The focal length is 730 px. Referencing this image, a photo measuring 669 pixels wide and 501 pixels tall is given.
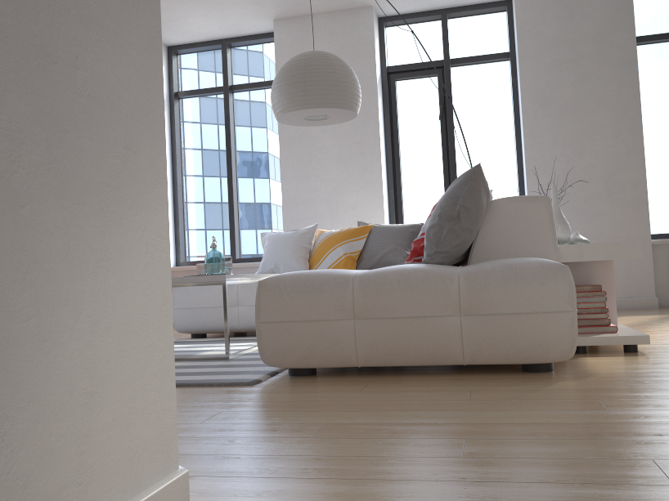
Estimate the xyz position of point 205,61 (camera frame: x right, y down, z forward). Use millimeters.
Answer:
(-1399, -2052, 7802)

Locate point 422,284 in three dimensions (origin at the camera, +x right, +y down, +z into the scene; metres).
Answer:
(0.34, 0.13, 2.83)

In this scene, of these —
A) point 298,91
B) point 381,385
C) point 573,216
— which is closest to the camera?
point 381,385

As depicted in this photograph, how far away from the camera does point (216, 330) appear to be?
17.3ft

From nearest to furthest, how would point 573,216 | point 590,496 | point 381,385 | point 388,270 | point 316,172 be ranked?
point 590,496 < point 381,385 < point 388,270 < point 573,216 < point 316,172

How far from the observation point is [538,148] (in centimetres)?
662

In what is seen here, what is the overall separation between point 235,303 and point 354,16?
10.8 feet

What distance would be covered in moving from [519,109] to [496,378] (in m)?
4.77

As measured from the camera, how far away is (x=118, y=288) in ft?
3.33

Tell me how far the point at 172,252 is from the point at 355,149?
224cm

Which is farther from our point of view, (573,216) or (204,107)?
(204,107)

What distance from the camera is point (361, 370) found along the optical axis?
3102 millimetres

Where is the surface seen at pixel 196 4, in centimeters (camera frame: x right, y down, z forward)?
(-128, -228, 665)

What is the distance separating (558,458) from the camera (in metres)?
1.54

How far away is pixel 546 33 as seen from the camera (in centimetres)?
663

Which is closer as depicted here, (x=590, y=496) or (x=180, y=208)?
(x=590, y=496)

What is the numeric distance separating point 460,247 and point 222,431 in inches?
62.4

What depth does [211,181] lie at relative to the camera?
775 centimetres

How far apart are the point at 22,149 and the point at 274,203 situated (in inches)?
268

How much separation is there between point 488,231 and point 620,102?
3890 mm

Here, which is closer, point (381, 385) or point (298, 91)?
point (381, 385)

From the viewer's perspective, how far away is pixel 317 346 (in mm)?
2894

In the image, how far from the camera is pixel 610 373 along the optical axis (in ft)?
8.85
